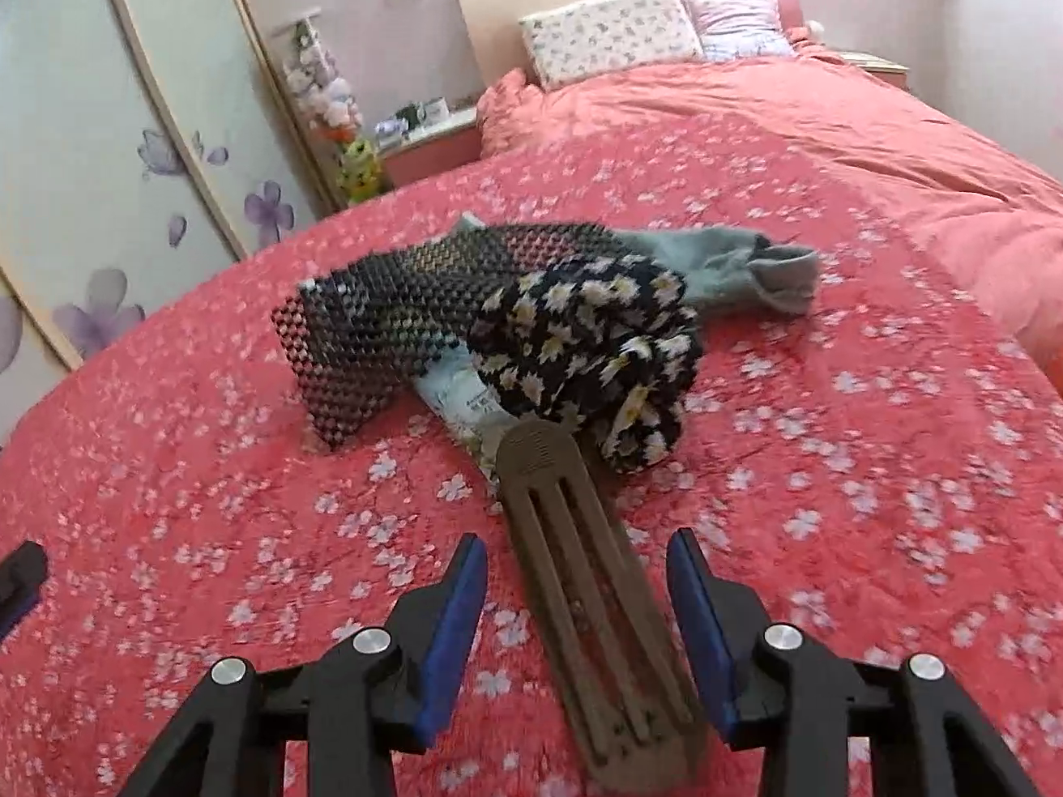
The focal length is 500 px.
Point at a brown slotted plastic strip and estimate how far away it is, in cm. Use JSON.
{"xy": [631, 709], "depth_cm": 10.0}
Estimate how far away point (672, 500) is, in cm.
13.7
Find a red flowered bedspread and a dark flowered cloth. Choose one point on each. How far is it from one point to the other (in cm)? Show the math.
Red flowered bedspread: at (874, 461), depth ~ 12.9 cm
Dark flowered cloth: at (586, 344), depth ~ 12.8 cm
Offset across the image ~ 9.1 cm
Depth offset = 12.9 - 12.8 = 0.1 cm
Distance = sqrt(offset across the image**2 + depth offset**2) = sqrt(9.1**2 + 0.1**2) = 9.1 cm
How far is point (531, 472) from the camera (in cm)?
13.2
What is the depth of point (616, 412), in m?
0.13
